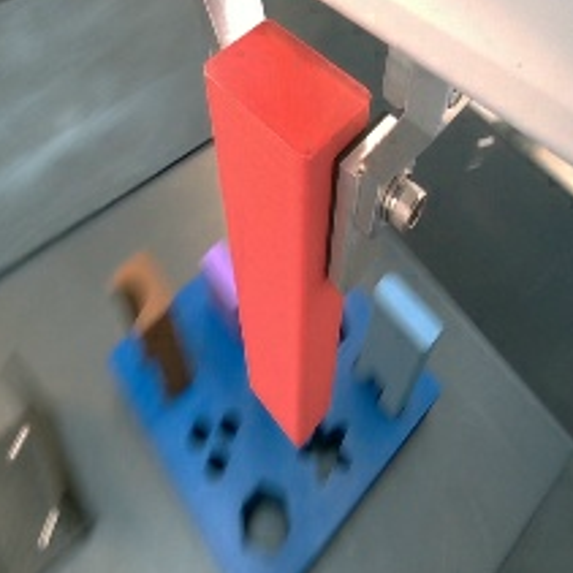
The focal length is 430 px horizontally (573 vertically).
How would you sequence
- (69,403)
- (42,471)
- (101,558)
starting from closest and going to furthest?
(101,558), (42,471), (69,403)

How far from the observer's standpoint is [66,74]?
52.0 centimetres

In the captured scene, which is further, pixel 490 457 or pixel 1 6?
pixel 1 6

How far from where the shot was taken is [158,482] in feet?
1.33

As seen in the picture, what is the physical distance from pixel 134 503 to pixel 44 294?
0.23m

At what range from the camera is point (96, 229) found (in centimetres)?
53.7

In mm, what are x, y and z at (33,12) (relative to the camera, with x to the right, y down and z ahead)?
(-301, -246, 500)

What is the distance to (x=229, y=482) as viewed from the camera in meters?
0.36

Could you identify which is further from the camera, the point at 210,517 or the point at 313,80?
the point at 210,517

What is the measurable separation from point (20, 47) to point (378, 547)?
1.873 feet

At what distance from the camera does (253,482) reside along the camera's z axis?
35.9 centimetres

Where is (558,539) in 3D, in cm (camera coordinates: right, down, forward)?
(23.8, 16.6, 36.9)

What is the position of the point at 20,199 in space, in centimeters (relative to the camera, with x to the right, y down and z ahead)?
(-32.1, -7.9, 50.3)

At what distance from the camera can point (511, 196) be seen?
16.06 inches

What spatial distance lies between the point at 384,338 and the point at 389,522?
14.7 centimetres

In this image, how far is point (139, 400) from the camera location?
0.39 metres

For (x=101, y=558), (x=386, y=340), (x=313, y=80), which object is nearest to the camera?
(x=313, y=80)

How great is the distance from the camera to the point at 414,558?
38.2 centimetres

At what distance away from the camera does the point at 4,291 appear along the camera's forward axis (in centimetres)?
49.3

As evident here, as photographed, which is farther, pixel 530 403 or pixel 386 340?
pixel 530 403

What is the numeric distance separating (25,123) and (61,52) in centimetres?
7.9

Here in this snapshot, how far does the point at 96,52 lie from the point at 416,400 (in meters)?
0.49

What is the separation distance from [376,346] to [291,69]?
0.26 m
